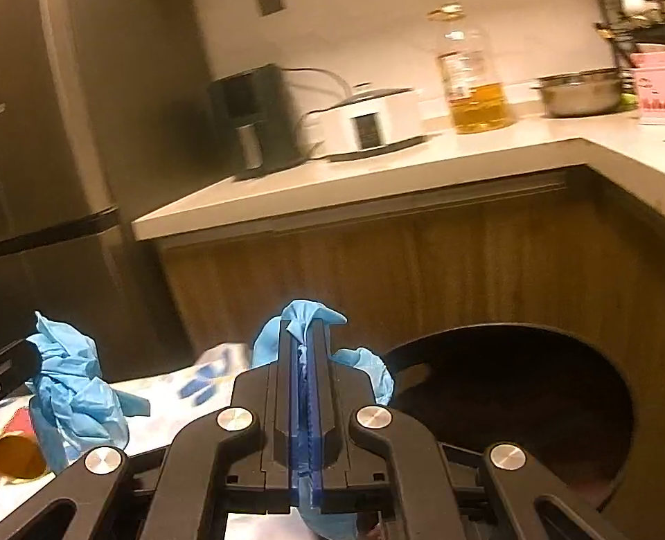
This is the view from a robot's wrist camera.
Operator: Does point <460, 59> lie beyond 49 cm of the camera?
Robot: yes
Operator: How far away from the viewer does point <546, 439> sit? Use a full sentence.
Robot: Looking through the camera, point <546, 439> is about 32.1 cm away.
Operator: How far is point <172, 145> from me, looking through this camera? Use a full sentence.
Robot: Point <172, 145> is at a depth of 109.6 cm.
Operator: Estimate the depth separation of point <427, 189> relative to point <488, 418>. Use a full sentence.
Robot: The distance from the camera to point <427, 189> exceeds that to point <488, 418> by 37.8 cm.
